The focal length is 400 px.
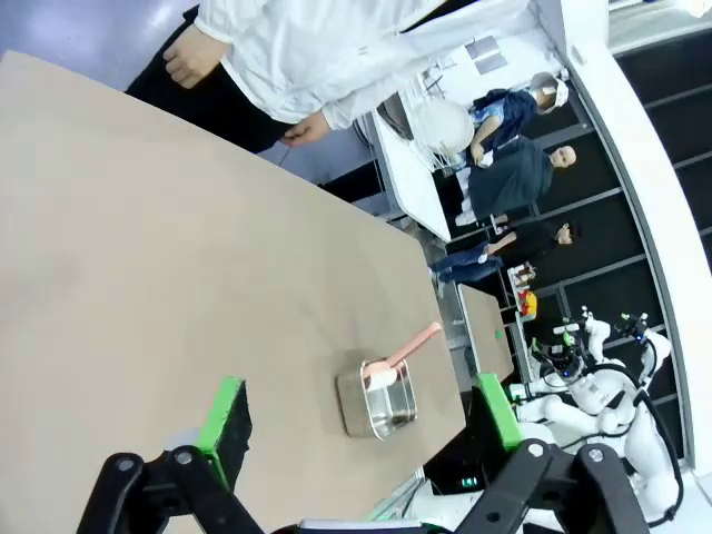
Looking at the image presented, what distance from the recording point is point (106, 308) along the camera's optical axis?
32.7 centimetres

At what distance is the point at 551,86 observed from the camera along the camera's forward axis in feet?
5.716

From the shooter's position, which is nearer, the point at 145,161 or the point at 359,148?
the point at 145,161

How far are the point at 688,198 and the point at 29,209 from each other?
380.6 cm

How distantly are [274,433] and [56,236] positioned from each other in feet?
1.098

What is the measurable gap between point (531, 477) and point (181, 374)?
37.3 centimetres

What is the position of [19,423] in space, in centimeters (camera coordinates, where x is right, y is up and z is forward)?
(-25.8, -11.6, 21.7)

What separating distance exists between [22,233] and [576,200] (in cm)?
373.0

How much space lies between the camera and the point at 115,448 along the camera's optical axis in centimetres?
28.5

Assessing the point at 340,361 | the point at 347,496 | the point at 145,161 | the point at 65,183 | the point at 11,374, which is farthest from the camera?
the point at 340,361

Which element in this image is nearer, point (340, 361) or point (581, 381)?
point (340, 361)

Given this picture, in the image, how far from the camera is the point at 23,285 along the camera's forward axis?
0.842 ft

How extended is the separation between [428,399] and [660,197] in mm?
3033

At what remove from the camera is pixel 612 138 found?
112.03 inches

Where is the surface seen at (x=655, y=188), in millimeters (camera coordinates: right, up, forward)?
(2487, 699, 2644)

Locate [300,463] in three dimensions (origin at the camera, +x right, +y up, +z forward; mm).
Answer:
(-71, -249, 487)

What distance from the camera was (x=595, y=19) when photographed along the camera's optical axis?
247.4 cm

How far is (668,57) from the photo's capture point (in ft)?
8.208

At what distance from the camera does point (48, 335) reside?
0.267 meters

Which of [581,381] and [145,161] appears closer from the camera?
[145,161]

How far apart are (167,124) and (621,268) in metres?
3.586

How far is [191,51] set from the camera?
57.9 cm

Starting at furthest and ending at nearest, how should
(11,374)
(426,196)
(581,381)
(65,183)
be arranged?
(426,196) > (581,381) > (65,183) > (11,374)
